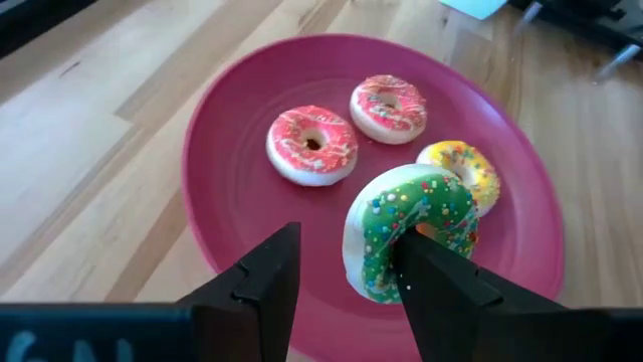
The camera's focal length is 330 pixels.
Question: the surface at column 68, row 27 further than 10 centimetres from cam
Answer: yep

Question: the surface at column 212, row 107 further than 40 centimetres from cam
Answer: nope

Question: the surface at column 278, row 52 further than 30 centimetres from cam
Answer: nope

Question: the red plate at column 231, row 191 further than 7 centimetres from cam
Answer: yep

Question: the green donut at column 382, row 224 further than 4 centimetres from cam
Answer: yep

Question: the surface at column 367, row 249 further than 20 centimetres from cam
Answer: nope

